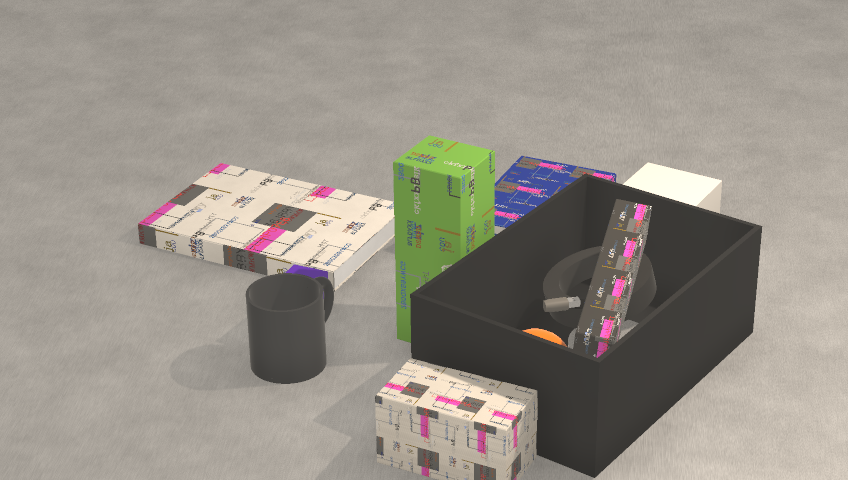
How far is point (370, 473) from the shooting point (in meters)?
1.588

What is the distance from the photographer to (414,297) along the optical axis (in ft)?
5.330

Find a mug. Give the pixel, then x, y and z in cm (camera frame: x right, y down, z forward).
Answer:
(288, 326), at (-12.7, 8.1, 168.7)

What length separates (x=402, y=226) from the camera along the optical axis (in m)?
1.720

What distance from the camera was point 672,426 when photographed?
1.647 m

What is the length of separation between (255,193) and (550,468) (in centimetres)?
58.0

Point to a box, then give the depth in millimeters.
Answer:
(455, 424), 1541 millimeters

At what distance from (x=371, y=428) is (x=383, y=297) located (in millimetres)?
238

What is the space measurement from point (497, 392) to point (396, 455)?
0.351ft

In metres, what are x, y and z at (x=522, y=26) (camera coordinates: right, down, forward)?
(0.138, -0.299, 2.514)

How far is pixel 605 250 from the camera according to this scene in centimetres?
168.6

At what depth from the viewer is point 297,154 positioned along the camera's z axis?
7.089 ft

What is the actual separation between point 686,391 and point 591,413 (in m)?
0.176

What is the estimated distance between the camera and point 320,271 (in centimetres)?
182.9

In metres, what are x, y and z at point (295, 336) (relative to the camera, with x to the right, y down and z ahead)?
(-0.121, 0.091, 1.694)

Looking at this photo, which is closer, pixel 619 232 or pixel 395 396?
pixel 395 396

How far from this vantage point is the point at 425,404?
1554mm

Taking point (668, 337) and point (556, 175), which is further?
point (556, 175)

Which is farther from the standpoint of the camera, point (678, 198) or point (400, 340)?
point (678, 198)
